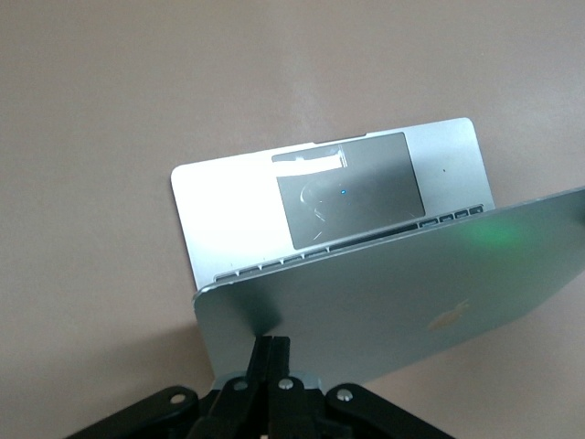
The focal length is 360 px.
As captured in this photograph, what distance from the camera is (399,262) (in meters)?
0.175

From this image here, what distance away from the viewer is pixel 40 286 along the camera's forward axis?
0.827 feet

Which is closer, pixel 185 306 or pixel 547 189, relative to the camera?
pixel 185 306

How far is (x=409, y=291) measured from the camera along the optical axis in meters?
0.201

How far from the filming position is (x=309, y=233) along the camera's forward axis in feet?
0.999

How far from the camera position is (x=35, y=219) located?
25.6 centimetres

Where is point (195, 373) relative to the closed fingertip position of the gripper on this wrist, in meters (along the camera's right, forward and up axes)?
(-0.068, 0.110, -0.055)

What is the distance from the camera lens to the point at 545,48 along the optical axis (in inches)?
16.23

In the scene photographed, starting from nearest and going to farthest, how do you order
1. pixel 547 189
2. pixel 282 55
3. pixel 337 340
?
1. pixel 337 340
2. pixel 282 55
3. pixel 547 189

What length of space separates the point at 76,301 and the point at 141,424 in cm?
20.0

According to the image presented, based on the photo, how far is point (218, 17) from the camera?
1.011ft

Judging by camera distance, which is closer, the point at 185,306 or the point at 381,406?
the point at 381,406

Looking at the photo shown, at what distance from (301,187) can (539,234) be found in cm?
17.6

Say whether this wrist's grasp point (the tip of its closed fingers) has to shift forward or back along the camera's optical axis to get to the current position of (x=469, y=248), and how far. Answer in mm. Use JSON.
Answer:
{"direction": "forward", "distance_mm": 31}

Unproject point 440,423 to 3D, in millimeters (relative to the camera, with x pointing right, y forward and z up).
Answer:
(135, 326, -186)

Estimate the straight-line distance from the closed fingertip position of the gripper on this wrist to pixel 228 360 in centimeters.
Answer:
2.2

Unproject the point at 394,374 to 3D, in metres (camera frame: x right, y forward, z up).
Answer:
(0.089, 0.318, -0.136)

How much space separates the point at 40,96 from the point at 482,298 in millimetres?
370

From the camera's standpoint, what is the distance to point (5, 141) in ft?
0.839

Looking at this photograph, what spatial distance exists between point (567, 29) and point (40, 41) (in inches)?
21.77

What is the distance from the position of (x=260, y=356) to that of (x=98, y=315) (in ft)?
0.588

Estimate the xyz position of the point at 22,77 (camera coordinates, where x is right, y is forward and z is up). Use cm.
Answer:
(-20.4, 26.3, 10.9)

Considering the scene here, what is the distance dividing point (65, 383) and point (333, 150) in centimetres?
27.6

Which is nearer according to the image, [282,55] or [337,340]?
[337,340]

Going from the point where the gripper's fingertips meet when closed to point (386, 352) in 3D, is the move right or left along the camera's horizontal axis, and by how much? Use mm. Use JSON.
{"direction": "right", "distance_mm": 80}

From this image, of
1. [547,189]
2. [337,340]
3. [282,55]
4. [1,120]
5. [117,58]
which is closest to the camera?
[337,340]

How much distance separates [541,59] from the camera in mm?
409
